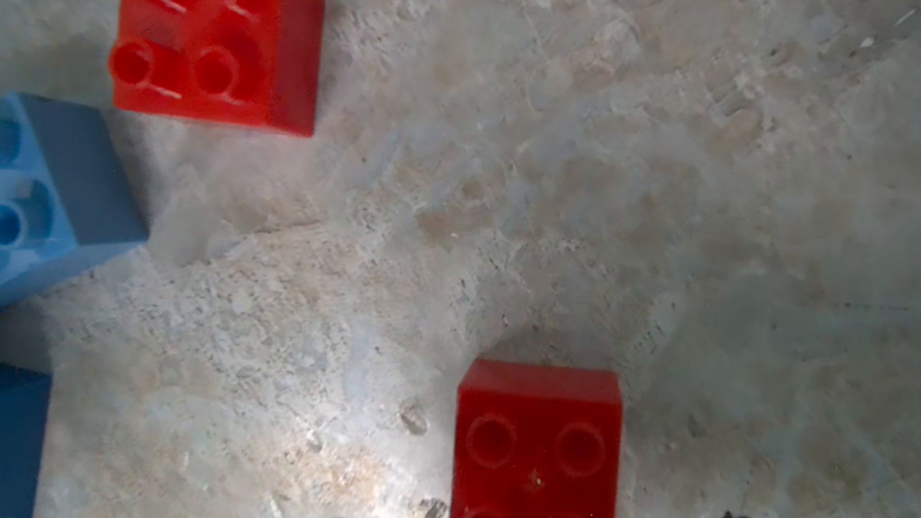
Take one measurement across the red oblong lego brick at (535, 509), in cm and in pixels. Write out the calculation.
Actual size ≈ 3.1 cm
Edge pixels: (451, 503), (615, 515)
Size in pixels = sqrt((615 - 451)^2 + (515 - 503)^2) = 164 px
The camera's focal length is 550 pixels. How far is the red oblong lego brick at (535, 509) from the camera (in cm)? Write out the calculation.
Depth = focal length * actual size / size in pixels = 550 * 3.1 / 164 = 10.4 cm
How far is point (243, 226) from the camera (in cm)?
12.6
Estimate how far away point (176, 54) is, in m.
0.105
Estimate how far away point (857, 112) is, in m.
0.116
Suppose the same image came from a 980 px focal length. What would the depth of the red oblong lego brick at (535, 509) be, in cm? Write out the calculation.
Depth = focal length * actual size / size in pixels = 980 * 3.1 / 164 = 18.5 cm
